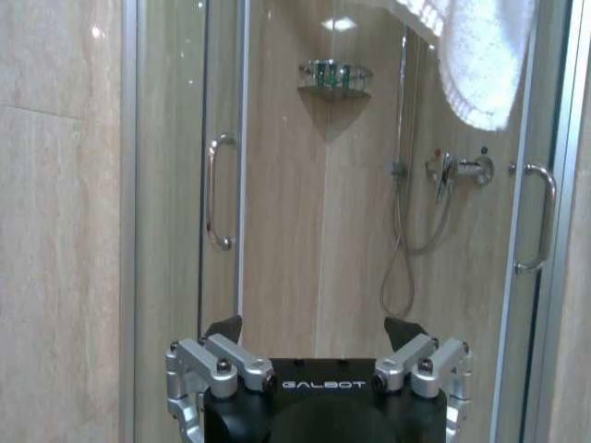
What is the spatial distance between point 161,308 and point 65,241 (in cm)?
25.4

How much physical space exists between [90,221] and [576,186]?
125.0 centimetres

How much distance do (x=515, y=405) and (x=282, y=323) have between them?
2.776 ft

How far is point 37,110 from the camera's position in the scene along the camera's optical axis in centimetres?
67.3

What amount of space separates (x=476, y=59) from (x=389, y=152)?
800 millimetres

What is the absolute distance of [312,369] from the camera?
5.19 inches

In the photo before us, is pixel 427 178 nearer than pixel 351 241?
Yes

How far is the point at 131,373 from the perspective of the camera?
0.80 metres

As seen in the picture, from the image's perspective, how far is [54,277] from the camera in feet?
2.34

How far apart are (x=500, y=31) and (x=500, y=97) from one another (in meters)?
0.06

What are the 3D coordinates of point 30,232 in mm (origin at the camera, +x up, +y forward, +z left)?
(-14, 680, 598)

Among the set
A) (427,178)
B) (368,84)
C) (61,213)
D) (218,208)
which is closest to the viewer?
(218,208)

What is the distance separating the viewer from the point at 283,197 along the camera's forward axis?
121.6cm

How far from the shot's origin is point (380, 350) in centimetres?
117.7

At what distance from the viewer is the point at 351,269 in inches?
50.16

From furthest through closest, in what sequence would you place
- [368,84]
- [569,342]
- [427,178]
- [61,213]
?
[368,84]
[427,178]
[569,342]
[61,213]

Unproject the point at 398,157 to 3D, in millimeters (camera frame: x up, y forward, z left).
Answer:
(186, 1111, -383)

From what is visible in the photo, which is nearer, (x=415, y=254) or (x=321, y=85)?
(x=415, y=254)

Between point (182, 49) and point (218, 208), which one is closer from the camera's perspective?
point (218, 208)

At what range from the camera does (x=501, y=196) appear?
2.969 feet

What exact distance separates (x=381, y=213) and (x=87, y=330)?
99.7cm

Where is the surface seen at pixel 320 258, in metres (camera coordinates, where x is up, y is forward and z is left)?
(-0.120, 1.388, -0.118)

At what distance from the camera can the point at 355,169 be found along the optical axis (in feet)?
4.18
